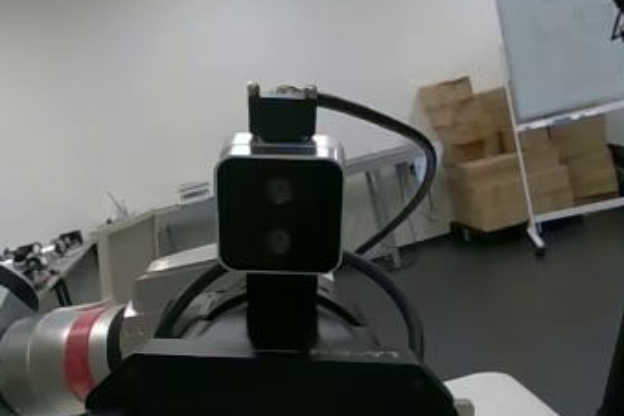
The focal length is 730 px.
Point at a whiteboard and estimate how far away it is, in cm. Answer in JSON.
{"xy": [556, 32], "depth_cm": 409.7}
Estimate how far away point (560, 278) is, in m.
3.824
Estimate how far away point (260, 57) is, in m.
4.621
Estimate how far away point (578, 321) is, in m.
3.207
